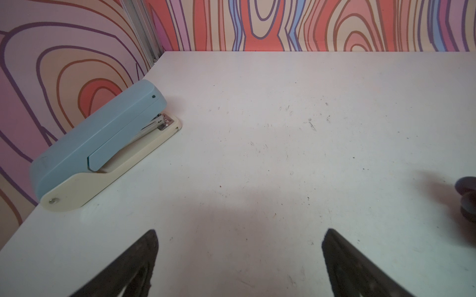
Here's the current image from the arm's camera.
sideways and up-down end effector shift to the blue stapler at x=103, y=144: left by 137 mm and up by 14 mm
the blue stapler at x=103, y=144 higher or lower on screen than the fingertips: higher
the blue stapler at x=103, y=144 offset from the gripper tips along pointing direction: 90 mm
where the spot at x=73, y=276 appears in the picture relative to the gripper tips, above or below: below
